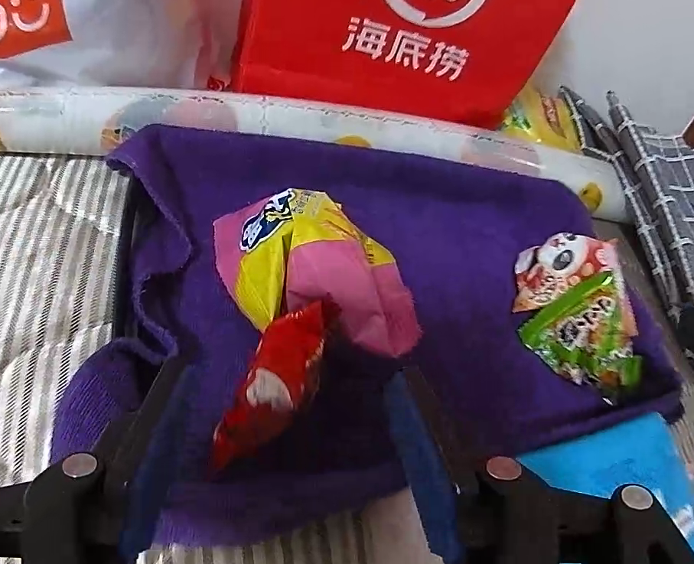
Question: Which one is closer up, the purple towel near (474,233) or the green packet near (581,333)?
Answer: the green packet

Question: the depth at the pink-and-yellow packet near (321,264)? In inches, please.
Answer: approximately 7.3 in

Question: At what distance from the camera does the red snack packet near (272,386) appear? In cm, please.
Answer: approximately 14.3 cm

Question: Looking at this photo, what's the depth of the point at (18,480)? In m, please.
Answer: approximately 0.143 m

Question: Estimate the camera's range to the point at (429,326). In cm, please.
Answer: approximately 26.3 cm

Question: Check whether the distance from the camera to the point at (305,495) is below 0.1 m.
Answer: no

